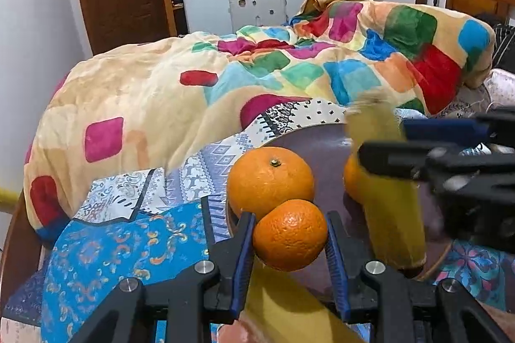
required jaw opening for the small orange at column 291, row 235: 3.2 centimeters
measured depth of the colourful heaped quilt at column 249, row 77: 45.3 centimeters
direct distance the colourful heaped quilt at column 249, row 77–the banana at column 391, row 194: 38.3 centimeters
